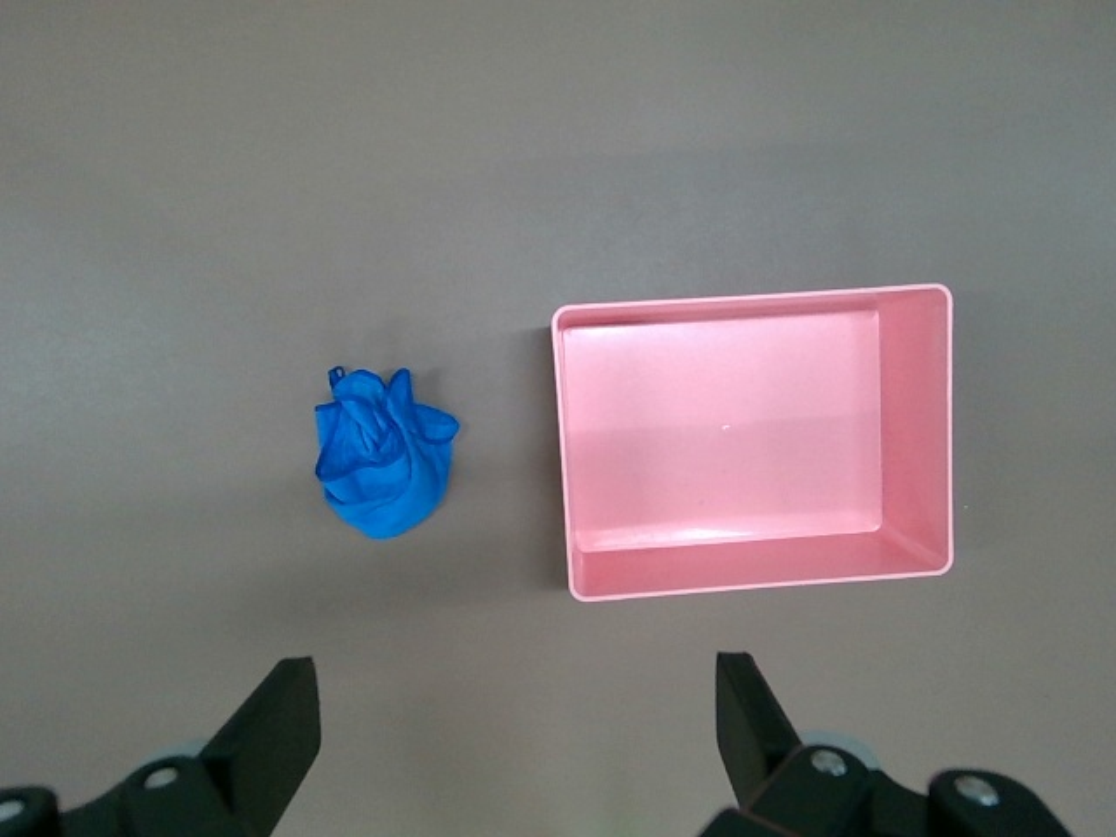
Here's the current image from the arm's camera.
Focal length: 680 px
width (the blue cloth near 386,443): 11.6 centimeters.
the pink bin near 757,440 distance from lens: 64.4 centimeters.
